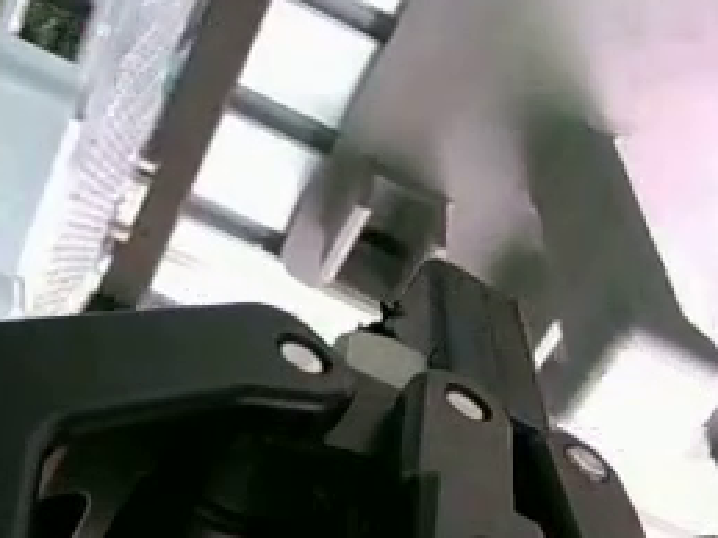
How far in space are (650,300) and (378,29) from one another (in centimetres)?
14.5

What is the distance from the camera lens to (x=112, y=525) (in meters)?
0.107

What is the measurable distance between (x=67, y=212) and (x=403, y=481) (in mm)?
124

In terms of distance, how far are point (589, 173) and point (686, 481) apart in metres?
0.145

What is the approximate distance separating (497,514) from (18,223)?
0.375 ft

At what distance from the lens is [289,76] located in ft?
1.141

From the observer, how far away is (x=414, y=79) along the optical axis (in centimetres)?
34.1

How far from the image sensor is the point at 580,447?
0.428 feet

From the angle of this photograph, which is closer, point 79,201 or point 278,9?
point 79,201

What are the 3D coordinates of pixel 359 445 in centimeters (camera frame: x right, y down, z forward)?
(0.0, 1.8, 11.3)

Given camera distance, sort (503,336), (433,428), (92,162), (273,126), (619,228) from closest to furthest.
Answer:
(433,428)
(503,336)
(92,162)
(619,228)
(273,126)

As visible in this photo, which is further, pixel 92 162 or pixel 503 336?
pixel 92 162

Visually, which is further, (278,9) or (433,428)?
(278,9)

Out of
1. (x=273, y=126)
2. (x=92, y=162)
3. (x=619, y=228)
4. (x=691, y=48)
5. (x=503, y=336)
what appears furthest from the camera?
(x=273, y=126)

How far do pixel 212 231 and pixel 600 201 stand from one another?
13.4 centimetres

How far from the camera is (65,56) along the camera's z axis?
0.573 ft

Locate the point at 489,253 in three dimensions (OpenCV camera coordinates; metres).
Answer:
(0.043, -0.004, 0.363)

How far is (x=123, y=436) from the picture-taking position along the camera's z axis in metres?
0.097

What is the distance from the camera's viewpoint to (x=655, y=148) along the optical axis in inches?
13.57

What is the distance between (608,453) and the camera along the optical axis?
0.750ft

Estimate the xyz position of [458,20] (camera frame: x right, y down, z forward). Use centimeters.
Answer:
(3.0, -7.2, 33.3)

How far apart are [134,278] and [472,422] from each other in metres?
0.258

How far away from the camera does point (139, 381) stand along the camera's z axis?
10.0 centimetres
